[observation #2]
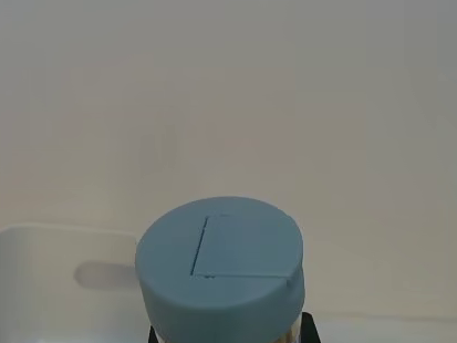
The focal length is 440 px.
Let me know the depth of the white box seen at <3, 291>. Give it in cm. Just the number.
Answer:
31.3
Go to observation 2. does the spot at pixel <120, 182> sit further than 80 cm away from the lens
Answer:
no
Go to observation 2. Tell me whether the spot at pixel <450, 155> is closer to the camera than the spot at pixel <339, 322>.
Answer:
yes
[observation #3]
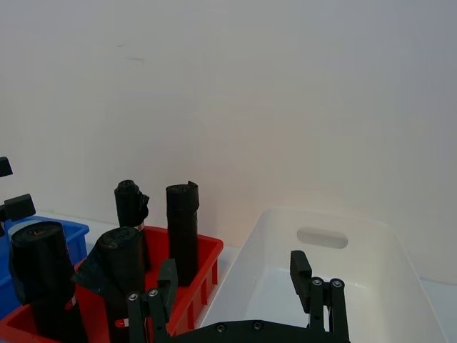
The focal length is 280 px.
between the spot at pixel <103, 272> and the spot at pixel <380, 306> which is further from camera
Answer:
spot at pixel <380, 306>
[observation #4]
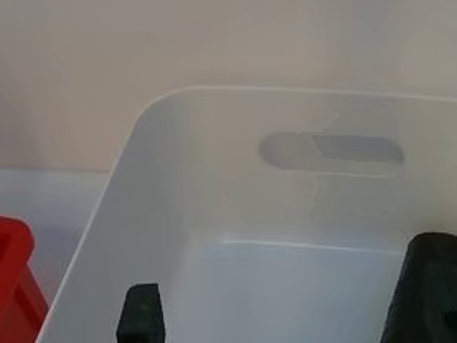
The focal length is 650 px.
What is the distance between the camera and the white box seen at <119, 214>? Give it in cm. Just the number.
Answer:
31.5
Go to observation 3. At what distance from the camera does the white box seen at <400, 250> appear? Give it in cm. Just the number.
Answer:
36.0
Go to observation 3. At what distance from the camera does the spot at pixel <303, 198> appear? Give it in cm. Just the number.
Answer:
49.2
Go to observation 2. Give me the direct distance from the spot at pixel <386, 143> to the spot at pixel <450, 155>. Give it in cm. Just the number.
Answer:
5.9
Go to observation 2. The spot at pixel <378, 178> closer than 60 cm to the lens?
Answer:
yes
